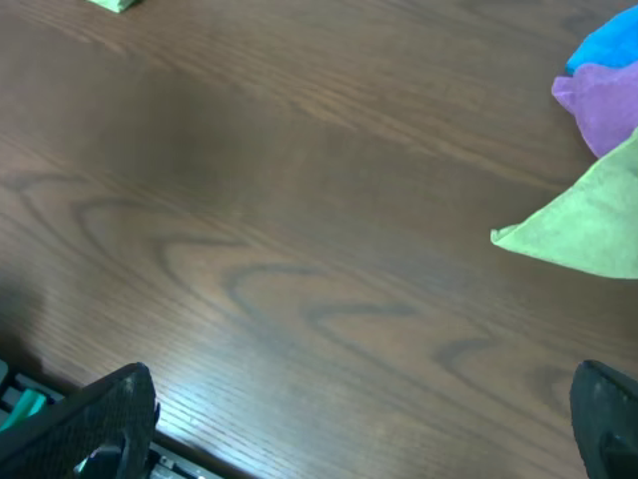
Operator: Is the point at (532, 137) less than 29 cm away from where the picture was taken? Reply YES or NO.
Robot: NO
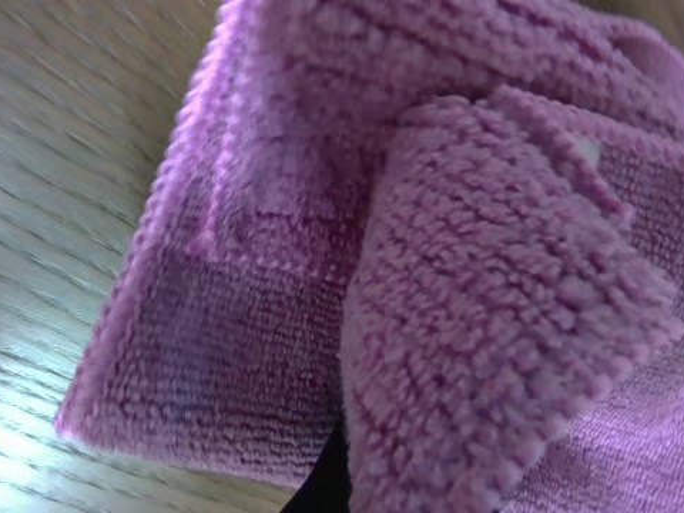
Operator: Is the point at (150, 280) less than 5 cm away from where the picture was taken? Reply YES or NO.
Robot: NO
